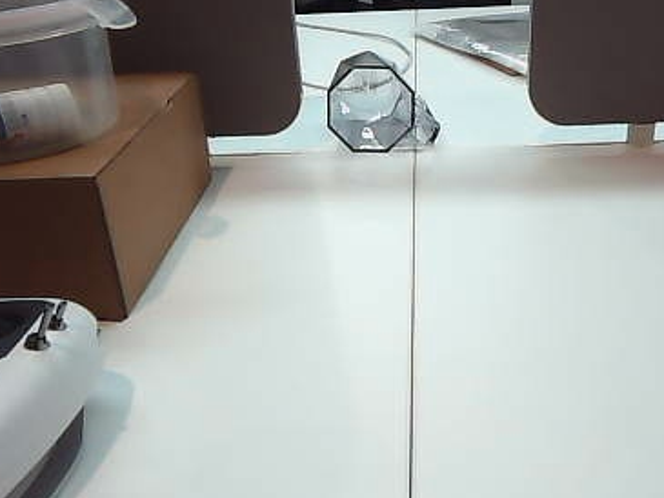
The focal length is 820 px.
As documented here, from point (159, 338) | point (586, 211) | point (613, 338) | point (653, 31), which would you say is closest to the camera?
point (613, 338)

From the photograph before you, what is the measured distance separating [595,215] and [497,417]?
0.831 ft

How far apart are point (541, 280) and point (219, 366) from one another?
0.674 ft

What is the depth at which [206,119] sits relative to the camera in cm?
73.4

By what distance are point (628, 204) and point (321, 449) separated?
0.345 meters

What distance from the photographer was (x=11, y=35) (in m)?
0.470

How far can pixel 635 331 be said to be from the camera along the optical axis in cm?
44.7

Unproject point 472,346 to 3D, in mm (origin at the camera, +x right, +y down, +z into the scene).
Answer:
(77, 53, 447)

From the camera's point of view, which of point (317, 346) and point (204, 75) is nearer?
point (317, 346)

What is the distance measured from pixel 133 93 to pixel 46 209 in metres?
0.183

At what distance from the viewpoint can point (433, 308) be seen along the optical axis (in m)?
0.488

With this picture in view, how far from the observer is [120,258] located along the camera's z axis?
0.497m

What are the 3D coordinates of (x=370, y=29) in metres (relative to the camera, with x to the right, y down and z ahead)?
(0.059, -0.334, 1.271)

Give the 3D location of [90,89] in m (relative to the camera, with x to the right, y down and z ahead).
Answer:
(-0.147, -0.097, 0.524)

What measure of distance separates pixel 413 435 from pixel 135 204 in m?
0.245

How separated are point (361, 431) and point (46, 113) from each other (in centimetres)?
26.9

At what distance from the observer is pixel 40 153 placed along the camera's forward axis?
1.653ft

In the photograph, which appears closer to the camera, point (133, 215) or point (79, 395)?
point (79, 395)

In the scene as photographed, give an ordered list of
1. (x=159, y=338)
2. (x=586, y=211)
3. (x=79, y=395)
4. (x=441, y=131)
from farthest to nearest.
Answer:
1. (x=441, y=131)
2. (x=586, y=211)
3. (x=159, y=338)
4. (x=79, y=395)

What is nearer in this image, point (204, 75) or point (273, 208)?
point (273, 208)

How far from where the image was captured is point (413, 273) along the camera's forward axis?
0.530 metres

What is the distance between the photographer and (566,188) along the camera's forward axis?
641 millimetres

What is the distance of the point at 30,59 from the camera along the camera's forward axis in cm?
48.8
